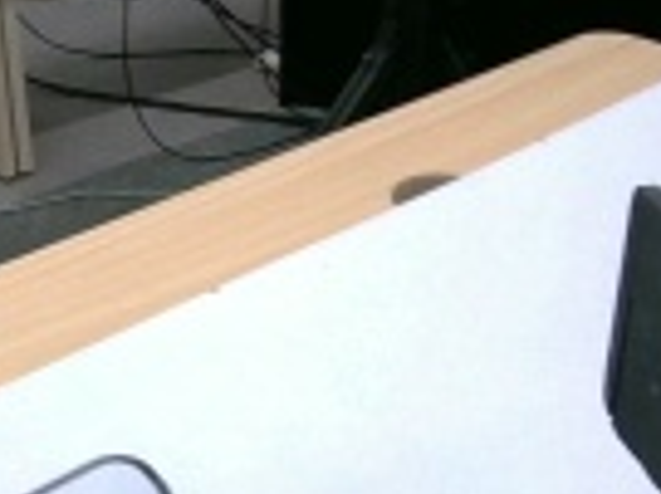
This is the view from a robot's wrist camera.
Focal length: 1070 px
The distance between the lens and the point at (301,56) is 1.642 m.
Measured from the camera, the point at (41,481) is 0.336 m away.
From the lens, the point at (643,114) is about 0.579 m away.
